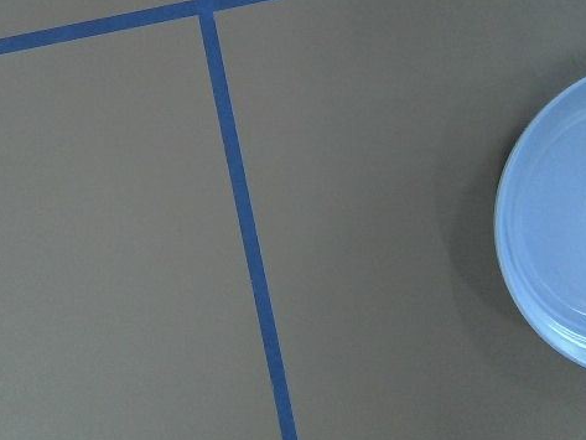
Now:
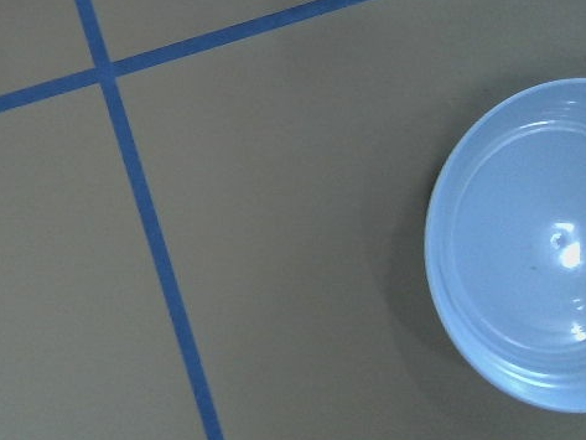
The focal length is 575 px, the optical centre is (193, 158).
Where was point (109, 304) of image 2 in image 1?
[185, 225]
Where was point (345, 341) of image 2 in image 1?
[404, 287]
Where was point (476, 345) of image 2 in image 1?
[533, 305]
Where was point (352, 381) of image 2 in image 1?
[406, 325]
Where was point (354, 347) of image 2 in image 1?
[412, 294]
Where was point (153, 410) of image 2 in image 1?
[215, 329]
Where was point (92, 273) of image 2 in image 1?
[172, 195]
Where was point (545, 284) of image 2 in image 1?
out of view
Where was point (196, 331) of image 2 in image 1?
[263, 261]
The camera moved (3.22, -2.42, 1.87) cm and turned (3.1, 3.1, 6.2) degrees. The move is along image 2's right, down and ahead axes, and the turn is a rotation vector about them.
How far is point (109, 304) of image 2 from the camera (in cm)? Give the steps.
In image 1: (185, 225)
Lens distortion: small
Corrected for the turn = (185, 225) rotated by (-3.1, -3.1, -6.2) degrees = (163, 259)
Parallax in x = 163 - 109 = 54 px
Pixels from centre = 163 - 193 = -30 px
Depth = (focal length × move right - pixels from centre × move ahead) / parallax = (575 × 3.22 - (-30) × 1.87) / 54 = (1851.5 - (-56.1)) / 54 = 1907.6 / 54 = 35.3 cm
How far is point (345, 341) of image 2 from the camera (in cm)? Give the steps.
In image 1: (404, 287)
Lens distortion: small
Corrected for the turn = (404, 287) rotated by (-3.1, -3.1, -6.2) degrees = (386, 295)
Parallax in y = 295 - 341 = -46 px
Pixels from centre = 295 - 158 = 137 px
Depth = (focal length × move down - pixels from centre × move ahead) / parallax = (575 × (-2.42) - 137 × 1.87) / (-46) = (-1391.5 - 256.19) / (-46) = -1647.69 / (-46) = 35.8 cm
